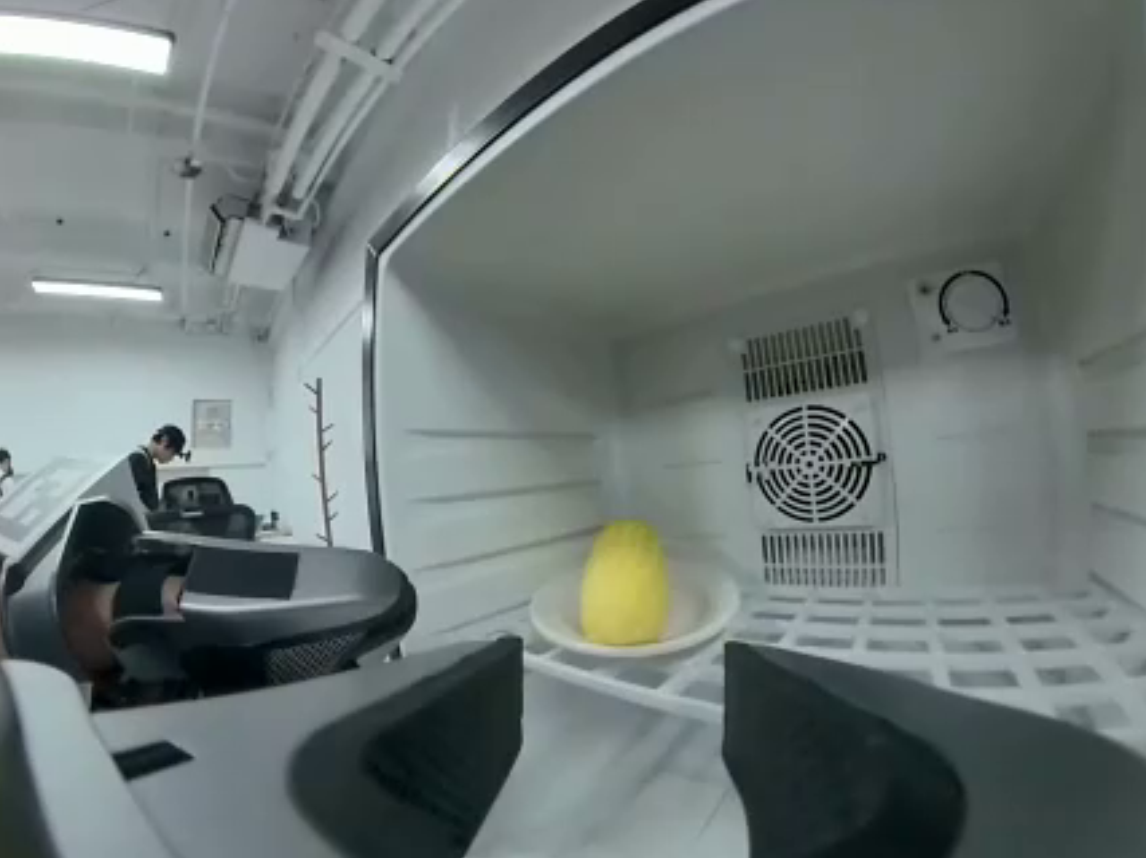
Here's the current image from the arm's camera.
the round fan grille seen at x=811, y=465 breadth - 0.081 m.
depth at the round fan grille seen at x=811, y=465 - 0.262 m.
